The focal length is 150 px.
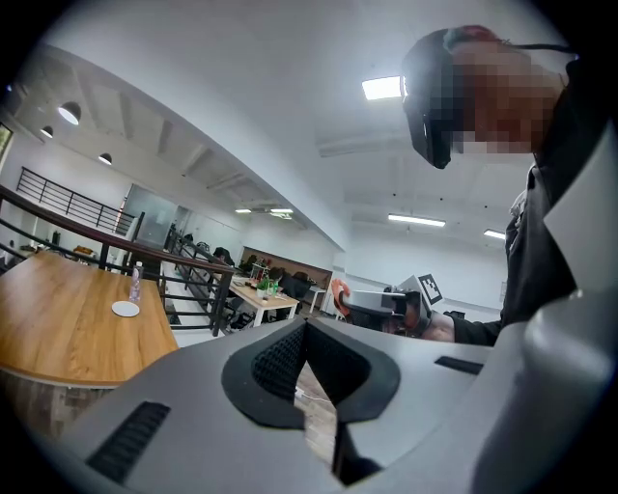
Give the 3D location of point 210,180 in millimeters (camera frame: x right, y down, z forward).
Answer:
(-3577, -2468, 4554)

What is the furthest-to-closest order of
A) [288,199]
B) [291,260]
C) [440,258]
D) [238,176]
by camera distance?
1. [291,260]
2. [238,176]
3. [440,258]
4. [288,199]

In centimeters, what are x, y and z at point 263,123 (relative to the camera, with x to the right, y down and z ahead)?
(-48.8, -138.4, 131.0)

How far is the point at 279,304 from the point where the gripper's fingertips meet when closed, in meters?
1.559

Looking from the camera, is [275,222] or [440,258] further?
[275,222]

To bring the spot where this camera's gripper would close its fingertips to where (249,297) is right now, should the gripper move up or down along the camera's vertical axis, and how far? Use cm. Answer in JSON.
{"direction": "down", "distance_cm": 47.0}

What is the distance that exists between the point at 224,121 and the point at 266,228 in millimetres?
4961

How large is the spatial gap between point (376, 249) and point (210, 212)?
6.216 m

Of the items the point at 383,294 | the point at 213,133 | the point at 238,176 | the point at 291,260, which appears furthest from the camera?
the point at 291,260

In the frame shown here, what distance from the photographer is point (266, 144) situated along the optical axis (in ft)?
4.597

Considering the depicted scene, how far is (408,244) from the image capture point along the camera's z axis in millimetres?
3210

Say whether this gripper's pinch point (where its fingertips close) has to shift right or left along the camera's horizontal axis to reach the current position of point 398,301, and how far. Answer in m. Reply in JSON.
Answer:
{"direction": "right", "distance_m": 0.139}

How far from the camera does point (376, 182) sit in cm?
255.0

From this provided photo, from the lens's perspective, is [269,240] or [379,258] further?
[269,240]

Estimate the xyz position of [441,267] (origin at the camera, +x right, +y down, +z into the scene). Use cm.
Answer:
(320.3, 48.3, 273.1)

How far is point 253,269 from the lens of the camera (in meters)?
5.403

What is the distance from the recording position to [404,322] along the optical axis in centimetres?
19.3

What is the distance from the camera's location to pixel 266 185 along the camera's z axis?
158.5cm

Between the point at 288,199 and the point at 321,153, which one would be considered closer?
the point at 288,199

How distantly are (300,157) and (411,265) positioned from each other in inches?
131.85

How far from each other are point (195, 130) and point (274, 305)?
179.2cm

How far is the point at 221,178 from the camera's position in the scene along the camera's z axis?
422.8 centimetres

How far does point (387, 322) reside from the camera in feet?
0.670

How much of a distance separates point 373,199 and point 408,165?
46.31 inches

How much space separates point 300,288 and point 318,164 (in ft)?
6.881

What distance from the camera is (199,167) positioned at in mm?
3768

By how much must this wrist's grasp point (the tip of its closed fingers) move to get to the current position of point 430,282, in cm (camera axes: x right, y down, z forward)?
(21.5, 1.0, 10.5)
